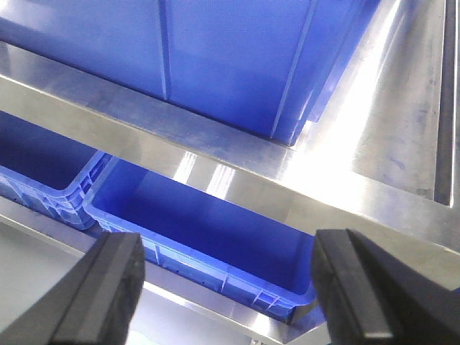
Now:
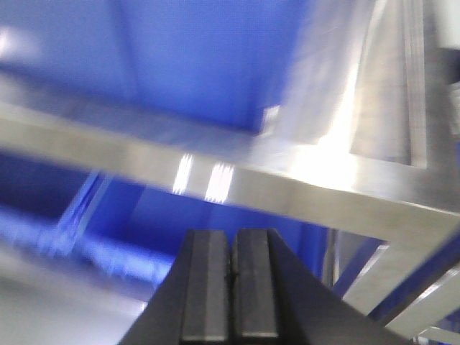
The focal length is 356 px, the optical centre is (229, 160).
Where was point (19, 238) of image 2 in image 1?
[25, 202]
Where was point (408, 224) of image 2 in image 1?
[431, 263]
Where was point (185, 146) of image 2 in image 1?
[212, 154]
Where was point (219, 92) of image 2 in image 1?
[255, 102]
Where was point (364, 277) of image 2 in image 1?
hidden
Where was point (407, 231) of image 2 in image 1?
[428, 268]
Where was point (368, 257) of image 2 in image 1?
hidden
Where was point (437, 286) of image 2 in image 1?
hidden
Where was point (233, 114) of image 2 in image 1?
[265, 125]
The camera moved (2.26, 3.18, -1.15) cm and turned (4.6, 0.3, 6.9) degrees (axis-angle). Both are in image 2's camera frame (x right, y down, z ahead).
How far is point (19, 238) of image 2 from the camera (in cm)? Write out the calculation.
Same point in image 1: (25, 202)
Lens distortion: small
Without the rotation = (25, 202) rotated by (-4.6, -0.3, -6.9) degrees = (28, 256)
Shift in y = 256 - 238 = 18 px
Pixels from centre = 256 - 160 = 96 px
Depth = (focal length * move down - pixels from centre * move ahead) / shift = (356 * 3.18 - 96 * (-1.15)) / 18 = (1132.08 - (-110.4)) / 18 = 1242.48 / 18 = 69.0 cm
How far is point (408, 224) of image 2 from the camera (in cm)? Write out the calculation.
Same point in image 1: (431, 263)
Lens distortion: small
Without the rotation = (431, 263) rotated by (-4.6, -0.3, -6.9) degrees = (446, 269)
Shift in y = 269 - 224 = 45 px
Pixels from centre = 269 - 160 = 109 px
Depth = (focal length * move down - pixels from centre * move ahead) / shift = (356 * 3.18 - 109 * (-1.15)) / 45 = (1132.08 - (-125.35)) / 45 = 1257.43 / 45 = 27.9 cm
